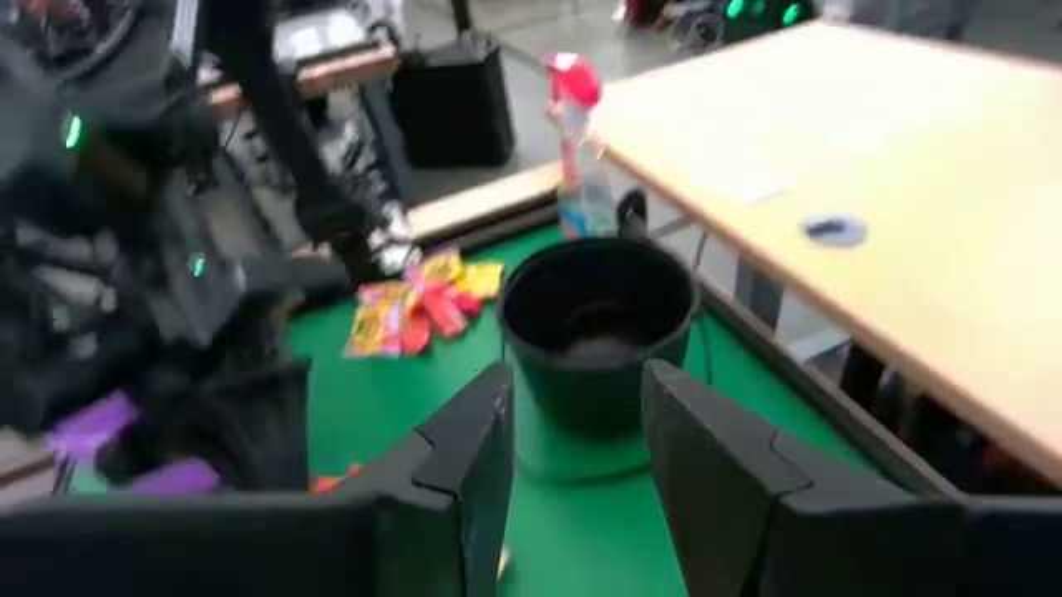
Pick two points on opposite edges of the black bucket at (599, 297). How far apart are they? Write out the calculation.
True size ≈ 18.9 cm
Opposite edges: (567, 426), (615, 240)
Size in the image = √((615 − 567)² + (426 − 240)²) = 192 px
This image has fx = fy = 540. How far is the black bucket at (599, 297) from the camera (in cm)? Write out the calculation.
Depth = focal length × true size ÷ size in the image = 540 × 18.9 ÷ 192 = 53.2 cm
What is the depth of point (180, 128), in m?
0.284
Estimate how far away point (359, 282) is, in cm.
75.3
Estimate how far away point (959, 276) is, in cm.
57.3
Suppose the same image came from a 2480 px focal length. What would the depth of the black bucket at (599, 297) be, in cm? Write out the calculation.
Depth = focal length × true size ÷ size in the image = 2480 × 18.9 ÷ 192 = 244.1 cm
